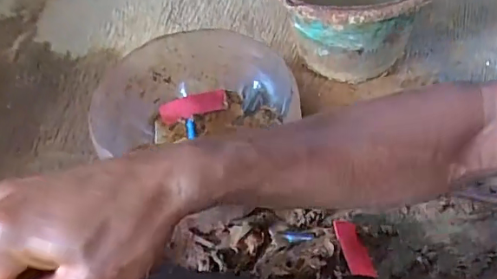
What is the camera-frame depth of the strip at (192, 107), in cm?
69.4
